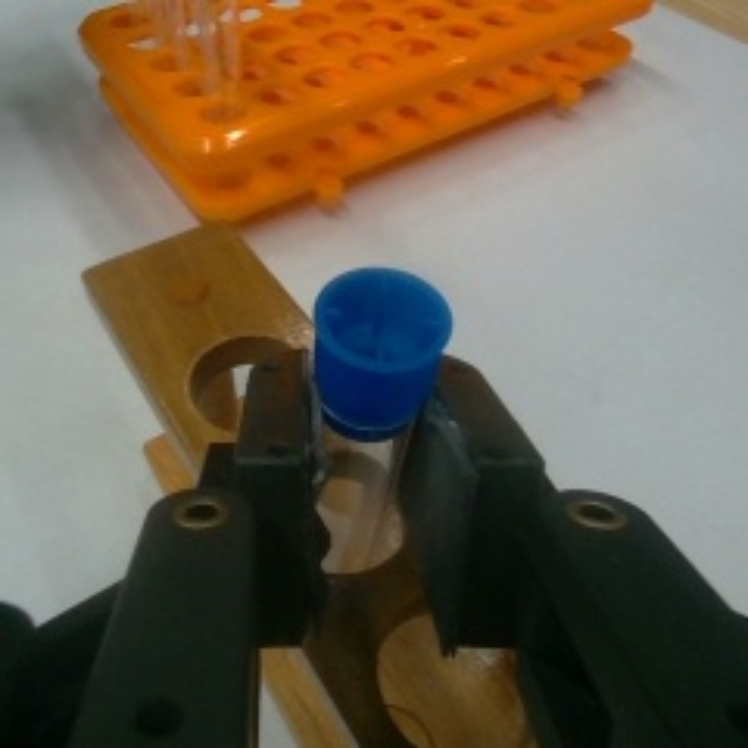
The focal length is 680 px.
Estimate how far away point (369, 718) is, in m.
0.091
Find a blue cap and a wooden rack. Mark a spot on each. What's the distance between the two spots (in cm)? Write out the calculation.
Blue cap: at (381, 347), depth: about 7.4 cm
Wooden rack: at (179, 306), depth: about 13.7 cm
Gap in the image plane: about 3.4 cm
Depth gap = 13.7 - 7.4 = 6.3 cm
Total distance = sqrt(gap in the image plane^2 + depth gap^2) = sqrt(3.4^2 + 6.3^2) = 7.2 cm
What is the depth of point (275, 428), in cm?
8.1
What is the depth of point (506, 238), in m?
0.274
